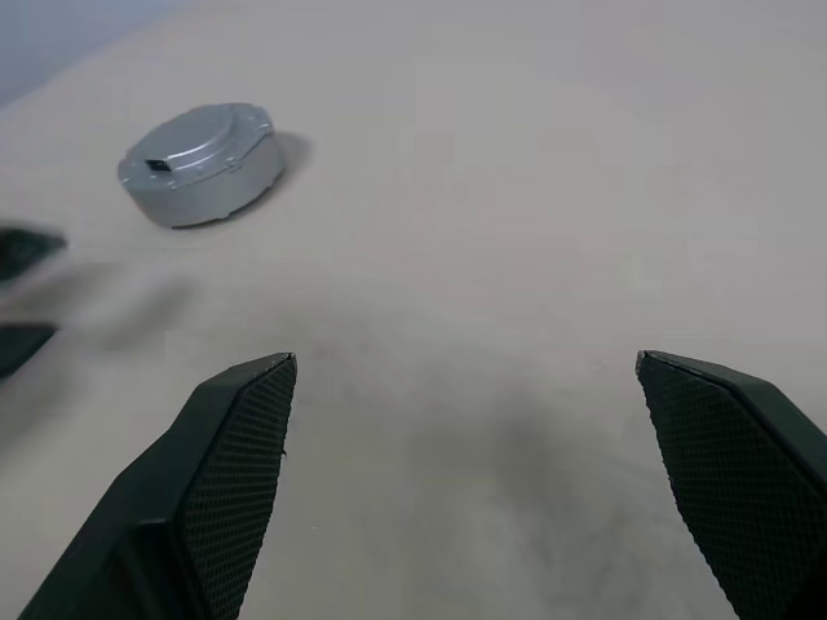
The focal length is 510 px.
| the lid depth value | 11.2 in |
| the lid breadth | 3.5 in |
